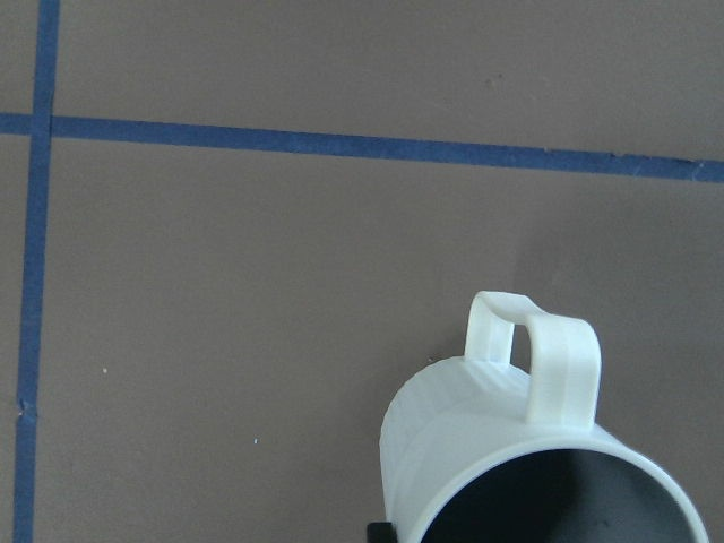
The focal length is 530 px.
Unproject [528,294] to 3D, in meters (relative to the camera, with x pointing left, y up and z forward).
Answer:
(-0.078, -0.009, 0.246)

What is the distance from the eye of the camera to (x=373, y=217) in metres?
0.246

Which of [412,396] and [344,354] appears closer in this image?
[412,396]

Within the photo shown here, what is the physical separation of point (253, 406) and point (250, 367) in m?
0.019

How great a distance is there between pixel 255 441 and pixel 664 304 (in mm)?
203

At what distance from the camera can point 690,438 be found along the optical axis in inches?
9.77

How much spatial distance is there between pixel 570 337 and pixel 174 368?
0.178m

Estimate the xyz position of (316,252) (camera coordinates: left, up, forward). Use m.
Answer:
(0.022, 0.010, 0.247)

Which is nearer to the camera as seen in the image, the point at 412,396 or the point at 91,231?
the point at 412,396

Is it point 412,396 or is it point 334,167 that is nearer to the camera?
point 412,396

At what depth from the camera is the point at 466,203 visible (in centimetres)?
24.5

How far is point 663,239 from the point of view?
244 millimetres

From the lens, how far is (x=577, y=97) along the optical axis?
0.795 ft

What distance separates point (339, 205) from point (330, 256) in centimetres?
2.4

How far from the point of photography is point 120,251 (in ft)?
0.813

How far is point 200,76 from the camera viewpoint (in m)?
0.244

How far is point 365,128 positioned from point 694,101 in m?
0.152

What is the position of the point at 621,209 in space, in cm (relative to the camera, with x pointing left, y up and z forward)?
(-12.0, 3.0, 24.4)

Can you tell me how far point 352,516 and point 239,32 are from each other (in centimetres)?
23.4

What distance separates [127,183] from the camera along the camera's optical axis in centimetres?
24.6

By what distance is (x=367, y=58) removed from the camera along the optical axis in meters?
0.243
